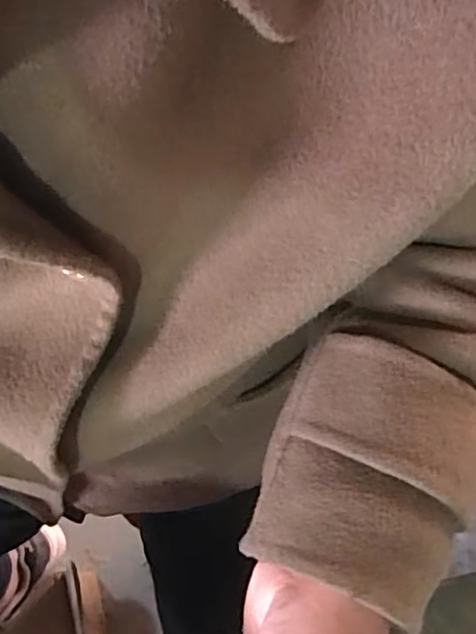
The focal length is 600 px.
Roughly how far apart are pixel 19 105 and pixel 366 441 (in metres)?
0.173

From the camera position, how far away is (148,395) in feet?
0.756

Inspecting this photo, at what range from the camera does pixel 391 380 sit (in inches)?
9.79

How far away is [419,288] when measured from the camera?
0.275m

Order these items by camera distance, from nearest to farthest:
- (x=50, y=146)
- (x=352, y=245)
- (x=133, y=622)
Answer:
(x=50, y=146) < (x=352, y=245) < (x=133, y=622)

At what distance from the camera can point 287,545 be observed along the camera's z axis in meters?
0.228

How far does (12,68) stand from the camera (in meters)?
0.152

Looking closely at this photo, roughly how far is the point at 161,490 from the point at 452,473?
228mm

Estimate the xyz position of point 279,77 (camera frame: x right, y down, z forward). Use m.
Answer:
(0.012, -0.071, 0.183)

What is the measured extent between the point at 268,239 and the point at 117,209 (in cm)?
5.3

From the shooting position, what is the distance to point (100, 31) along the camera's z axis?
14.2 centimetres

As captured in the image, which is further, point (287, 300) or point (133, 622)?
point (133, 622)

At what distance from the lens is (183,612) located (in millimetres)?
471

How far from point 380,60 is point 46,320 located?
0.498ft

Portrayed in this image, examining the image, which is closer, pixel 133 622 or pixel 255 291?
pixel 255 291

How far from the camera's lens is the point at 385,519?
8.85 inches

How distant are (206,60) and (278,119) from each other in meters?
0.034

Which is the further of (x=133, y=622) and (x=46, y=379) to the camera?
(x=133, y=622)

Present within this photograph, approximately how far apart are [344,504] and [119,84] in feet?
0.549

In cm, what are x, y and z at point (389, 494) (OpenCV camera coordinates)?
(5.9, 6.9, 23.0)

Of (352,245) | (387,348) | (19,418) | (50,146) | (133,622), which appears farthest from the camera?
(133,622)

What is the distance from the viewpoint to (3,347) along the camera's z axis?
23.8 cm

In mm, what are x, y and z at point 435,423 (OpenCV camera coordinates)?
(80, 43, 243)
